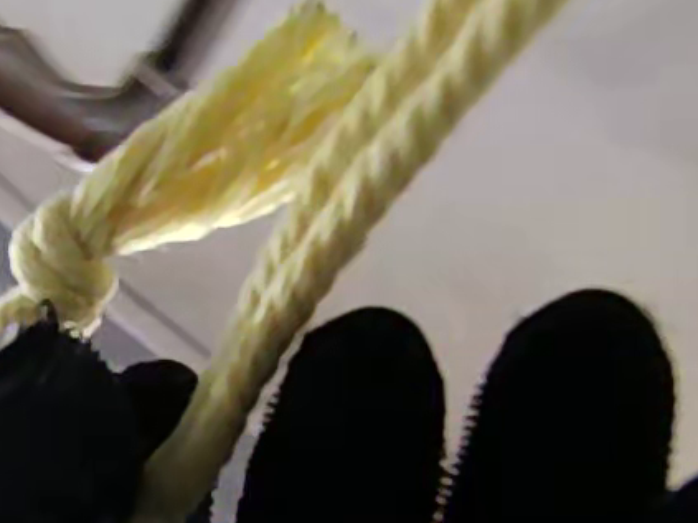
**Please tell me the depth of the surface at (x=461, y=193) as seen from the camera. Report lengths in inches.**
That's 14.2in.

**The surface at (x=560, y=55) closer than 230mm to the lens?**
no

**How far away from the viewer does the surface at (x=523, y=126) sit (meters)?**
Estimated at 0.352m.

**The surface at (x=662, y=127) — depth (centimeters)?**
That's 34.0cm.

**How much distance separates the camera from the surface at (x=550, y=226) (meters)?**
It's about 0.355m away.

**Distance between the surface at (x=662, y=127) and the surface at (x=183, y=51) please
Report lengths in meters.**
Best guess: 0.187m.

